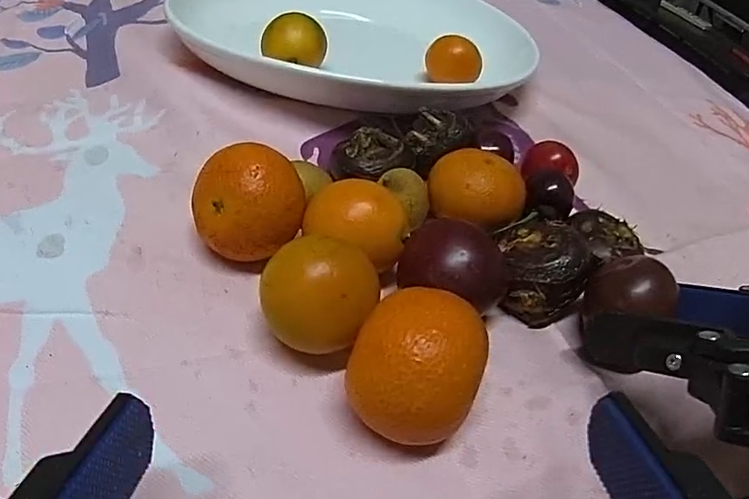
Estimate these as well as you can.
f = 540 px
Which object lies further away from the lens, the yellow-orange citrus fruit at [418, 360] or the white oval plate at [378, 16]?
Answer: Seen from the camera, of the yellow-orange citrus fruit at [418, 360] and the white oval plate at [378, 16] the further one is the white oval plate.
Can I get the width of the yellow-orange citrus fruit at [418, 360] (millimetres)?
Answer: The yellow-orange citrus fruit at [418, 360] measures 35 millimetres across.
